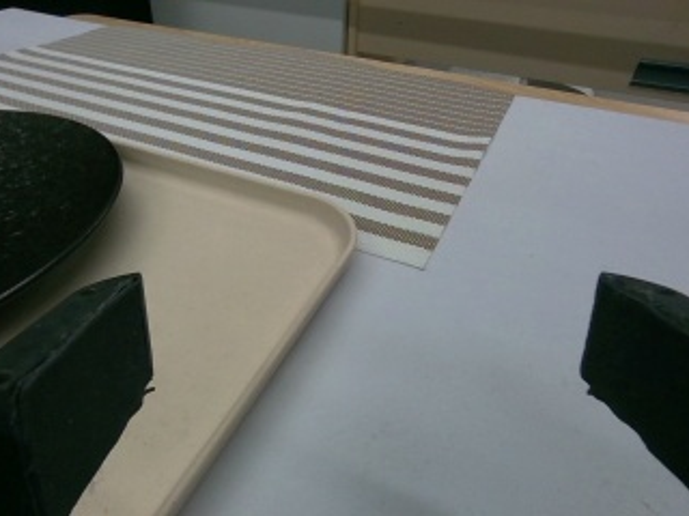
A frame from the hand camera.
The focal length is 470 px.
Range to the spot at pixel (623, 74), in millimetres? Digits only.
1241
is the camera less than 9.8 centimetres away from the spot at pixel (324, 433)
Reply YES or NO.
NO
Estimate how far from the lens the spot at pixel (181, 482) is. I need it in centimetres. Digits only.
12.7
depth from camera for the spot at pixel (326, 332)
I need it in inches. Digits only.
7.3
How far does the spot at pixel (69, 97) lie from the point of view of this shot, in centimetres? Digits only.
35.4
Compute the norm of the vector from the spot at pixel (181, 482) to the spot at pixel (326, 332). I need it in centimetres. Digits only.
7.7
